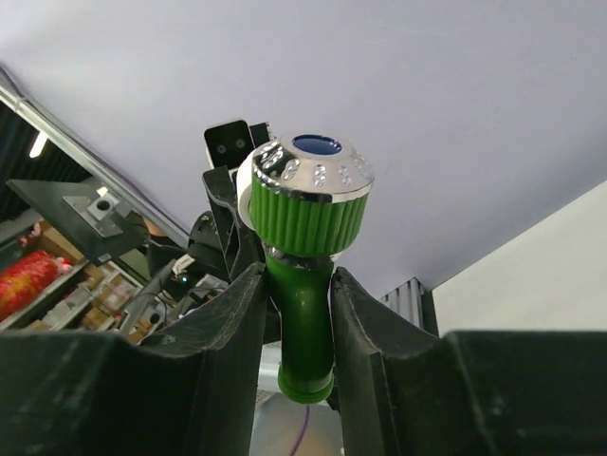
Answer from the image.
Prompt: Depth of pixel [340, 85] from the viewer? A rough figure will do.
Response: 606 mm.

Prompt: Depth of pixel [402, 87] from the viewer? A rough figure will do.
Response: 590 mm.

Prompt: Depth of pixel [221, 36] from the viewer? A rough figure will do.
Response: 603 mm.

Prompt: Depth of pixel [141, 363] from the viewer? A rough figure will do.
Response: 42 mm.

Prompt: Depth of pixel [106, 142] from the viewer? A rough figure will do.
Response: 746 mm.

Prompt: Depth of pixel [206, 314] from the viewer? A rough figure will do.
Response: 92 mm.

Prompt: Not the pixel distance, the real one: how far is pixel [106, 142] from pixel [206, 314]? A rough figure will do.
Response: 780 mm.

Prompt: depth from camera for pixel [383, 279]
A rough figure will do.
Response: 780 mm.

